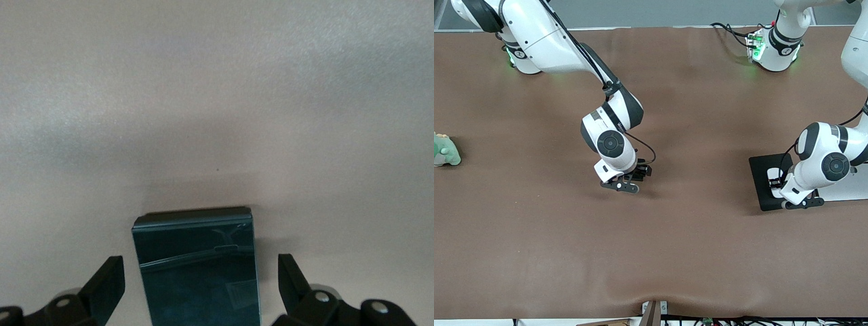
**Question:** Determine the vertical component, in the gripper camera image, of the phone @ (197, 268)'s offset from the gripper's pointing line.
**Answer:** Down: 0.2 centimeters

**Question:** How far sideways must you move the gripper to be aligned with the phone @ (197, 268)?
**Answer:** Left: 0.2 centimeters

